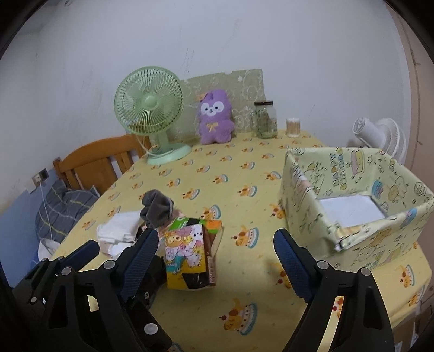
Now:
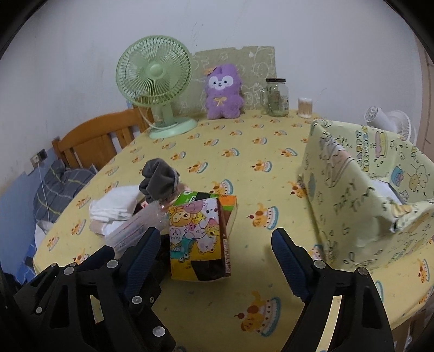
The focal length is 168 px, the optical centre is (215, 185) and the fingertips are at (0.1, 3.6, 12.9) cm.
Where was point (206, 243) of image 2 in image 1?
[194, 260]
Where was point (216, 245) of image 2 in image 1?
[202, 261]
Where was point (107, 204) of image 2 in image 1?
[112, 228]
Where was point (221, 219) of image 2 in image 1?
[206, 240]
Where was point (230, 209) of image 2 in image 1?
[215, 232]
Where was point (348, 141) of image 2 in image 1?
[323, 164]
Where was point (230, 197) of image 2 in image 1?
[216, 222]
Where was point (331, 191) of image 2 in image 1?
[297, 214]
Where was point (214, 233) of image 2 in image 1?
[199, 251]
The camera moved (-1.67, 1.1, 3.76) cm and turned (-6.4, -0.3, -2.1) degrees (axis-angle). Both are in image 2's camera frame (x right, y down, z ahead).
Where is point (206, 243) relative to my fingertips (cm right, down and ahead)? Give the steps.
In image 1: (194, 260)
Lens distortion: too large to triangulate
Estimated depth ≈ 13.3 cm
Right of the camera ≈ -0.7 cm
Down from the camera ≈ 4.8 cm
Offset = (right, down, depth) - fingertips = (-0.7, 4.8, 13.3) - (0.1, 3.6, 12.9) = (-0.8, 1.2, 0.4) cm
Between the fingers? maybe
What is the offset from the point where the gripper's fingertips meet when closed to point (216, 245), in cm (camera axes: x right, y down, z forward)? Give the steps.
In image 1: (202, 261)
Lens distortion: too large to triangulate
Estimated depth ≈ 13.1 cm
Right of the camera ≈ 0.1 cm
Down from the camera ≈ 5.0 cm
Offset = (right, down, depth) - fingertips = (0.1, 5.0, 13.1) - (0.1, 3.6, 12.9) = (0.0, 1.4, 0.2) cm
Between the fingers? maybe
